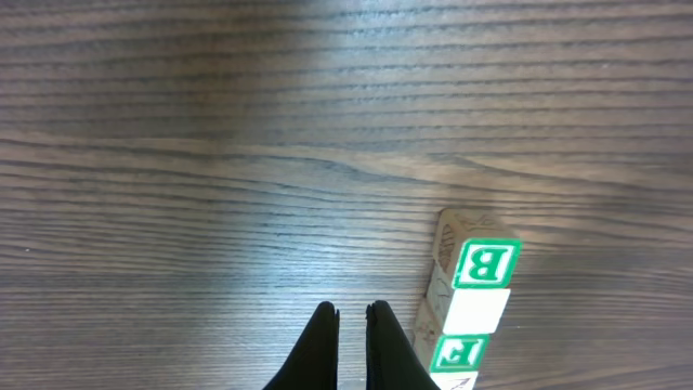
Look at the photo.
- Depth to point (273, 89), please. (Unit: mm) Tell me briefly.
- It's roughly 150 millimeters from the lens.
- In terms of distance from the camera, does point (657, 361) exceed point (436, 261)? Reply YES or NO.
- YES
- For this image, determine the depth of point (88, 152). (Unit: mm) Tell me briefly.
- Its depth is about 151 millimeters.
